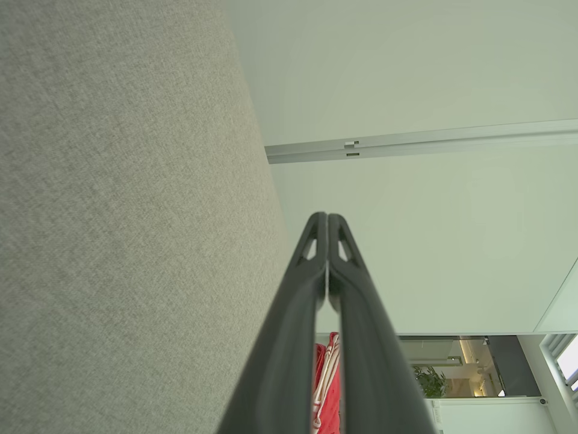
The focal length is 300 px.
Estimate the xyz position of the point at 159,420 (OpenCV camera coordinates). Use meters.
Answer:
(-0.082, 0.130, 0.195)

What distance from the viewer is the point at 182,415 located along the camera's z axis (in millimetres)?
215

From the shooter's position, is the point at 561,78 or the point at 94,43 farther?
the point at 561,78

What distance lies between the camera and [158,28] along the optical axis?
194 millimetres

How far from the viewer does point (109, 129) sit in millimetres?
160

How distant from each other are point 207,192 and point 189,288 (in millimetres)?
76

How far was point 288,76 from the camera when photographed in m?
0.64

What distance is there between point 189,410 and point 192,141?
0.20m

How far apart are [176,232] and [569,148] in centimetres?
88.5

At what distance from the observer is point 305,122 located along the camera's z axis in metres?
0.71

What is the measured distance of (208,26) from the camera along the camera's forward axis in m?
0.26

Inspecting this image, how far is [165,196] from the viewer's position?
0.20 metres

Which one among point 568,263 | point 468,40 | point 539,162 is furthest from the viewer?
point 568,263

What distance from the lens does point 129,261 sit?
17.3 cm

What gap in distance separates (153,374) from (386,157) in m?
0.69

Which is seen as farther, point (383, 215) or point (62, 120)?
point (383, 215)

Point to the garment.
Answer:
[326, 386]

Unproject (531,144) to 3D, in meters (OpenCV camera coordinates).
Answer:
(0.586, -0.174, 0.645)
